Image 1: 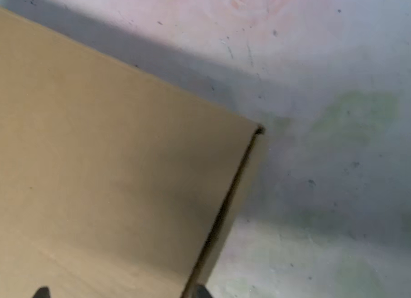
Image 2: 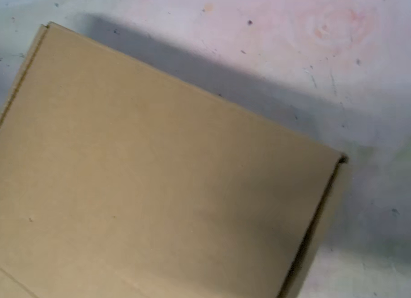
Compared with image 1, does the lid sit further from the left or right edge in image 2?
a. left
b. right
a.
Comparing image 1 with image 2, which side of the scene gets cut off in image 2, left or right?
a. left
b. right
b.
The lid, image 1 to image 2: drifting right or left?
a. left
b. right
b.
